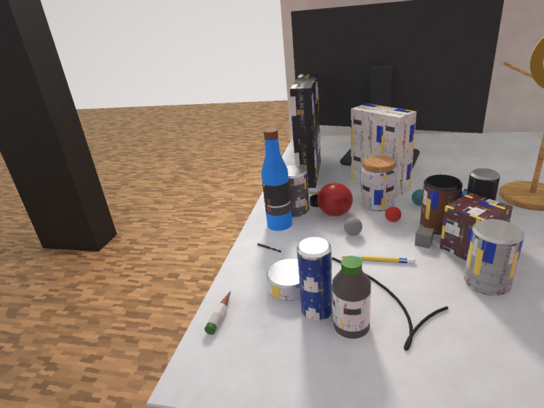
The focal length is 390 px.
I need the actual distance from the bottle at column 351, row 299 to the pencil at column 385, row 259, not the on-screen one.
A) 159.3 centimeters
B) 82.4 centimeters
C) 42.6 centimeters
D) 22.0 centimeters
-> D
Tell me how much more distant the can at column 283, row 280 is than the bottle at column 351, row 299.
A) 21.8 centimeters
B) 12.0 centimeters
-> B
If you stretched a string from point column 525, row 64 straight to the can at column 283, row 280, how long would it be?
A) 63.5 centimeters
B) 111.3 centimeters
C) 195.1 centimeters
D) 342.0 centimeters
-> B
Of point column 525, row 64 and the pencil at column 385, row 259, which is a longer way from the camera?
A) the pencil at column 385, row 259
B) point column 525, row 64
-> B
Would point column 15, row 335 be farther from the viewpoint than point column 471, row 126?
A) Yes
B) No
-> A
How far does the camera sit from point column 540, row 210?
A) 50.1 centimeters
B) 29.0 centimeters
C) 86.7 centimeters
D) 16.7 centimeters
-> C
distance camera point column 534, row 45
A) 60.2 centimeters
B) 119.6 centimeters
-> B
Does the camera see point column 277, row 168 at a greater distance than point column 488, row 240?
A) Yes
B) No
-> A
